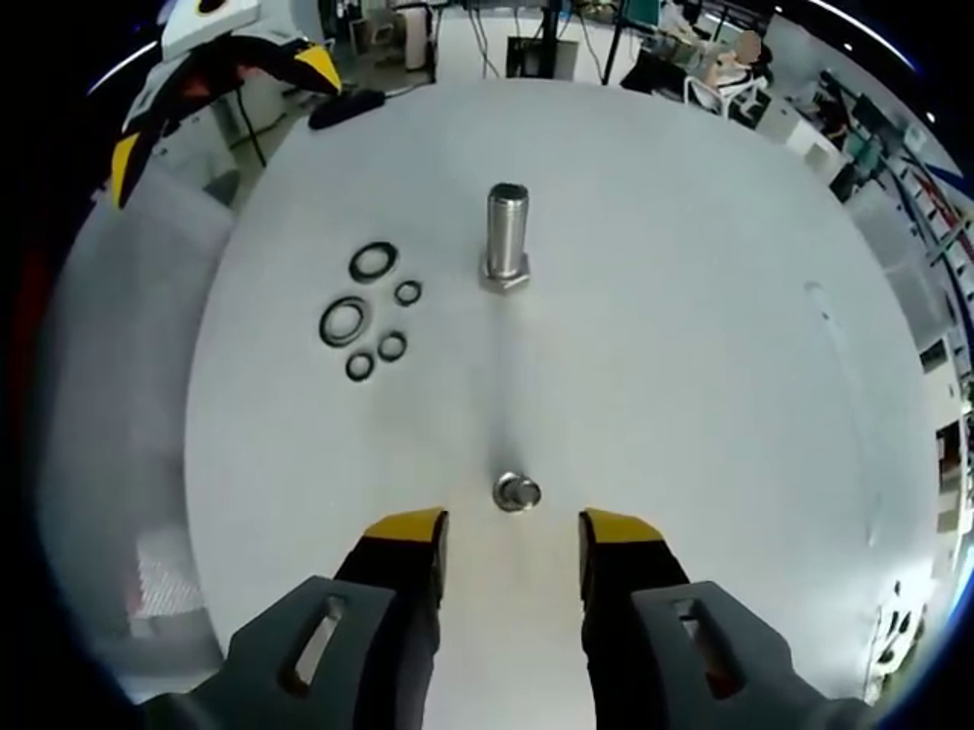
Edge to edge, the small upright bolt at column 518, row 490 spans 2.3 cm.
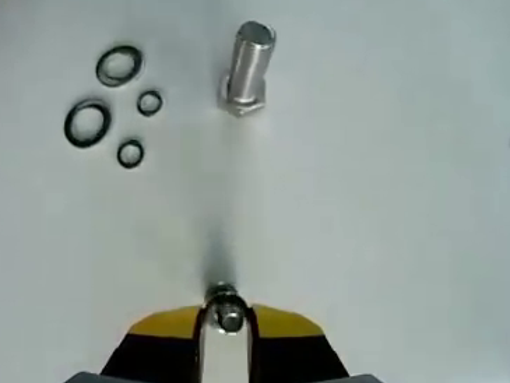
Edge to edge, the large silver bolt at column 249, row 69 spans 1.9 cm.
